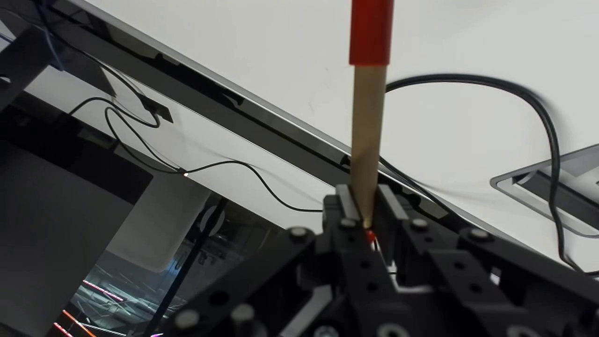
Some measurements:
What's the depth to the pen @ (x=367, y=107) in cm? Roughly is fine.
14 cm

The pen @ (x=367, y=107) and the spot at pixel (x=154, y=64): distance in cm? Roughly is fine.
64 cm

how far is the spot at pixel (x=77, y=184) from the spot at pixel (x=23, y=158) in real life
In cm, please. Roughly is fine.
12 cm

From the camera's point of view, which is nearer: the spot at pixel (x=541, y=55) or the spot at pixel (x=23, y=158)?
the spot at pixel (x=541, y=55)

how about the spot at pixel (x=154, y=64), is it farther than 30 cm from the camera
Reply YES or NO.
YES

